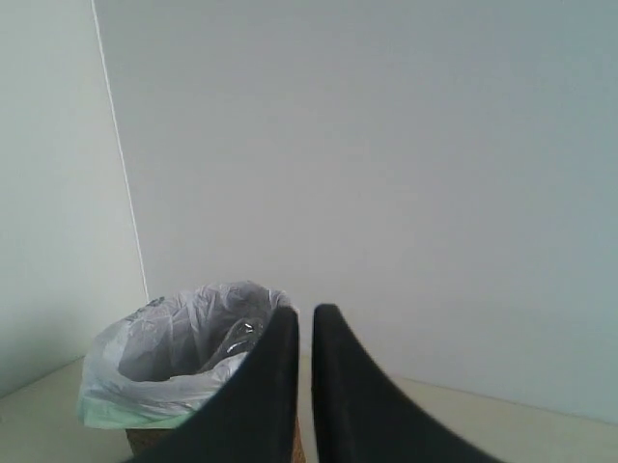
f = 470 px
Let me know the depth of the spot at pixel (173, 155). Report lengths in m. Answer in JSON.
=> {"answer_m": 1.063}
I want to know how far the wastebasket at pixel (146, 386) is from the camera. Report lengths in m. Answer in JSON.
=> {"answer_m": 0.487}
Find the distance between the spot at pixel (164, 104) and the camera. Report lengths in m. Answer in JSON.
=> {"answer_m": 1.034}
